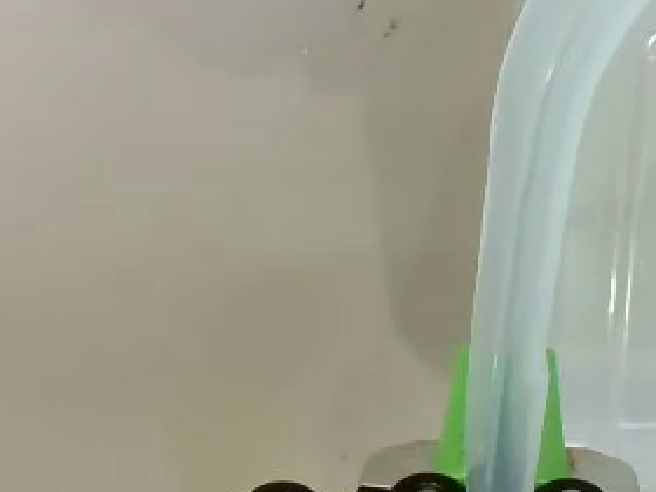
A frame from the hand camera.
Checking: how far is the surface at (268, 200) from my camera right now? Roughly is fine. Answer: 21 cm
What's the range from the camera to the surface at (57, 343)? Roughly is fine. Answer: 21 cm
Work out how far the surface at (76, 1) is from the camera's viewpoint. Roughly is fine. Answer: 18 cm
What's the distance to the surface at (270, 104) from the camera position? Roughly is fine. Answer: 20 cm
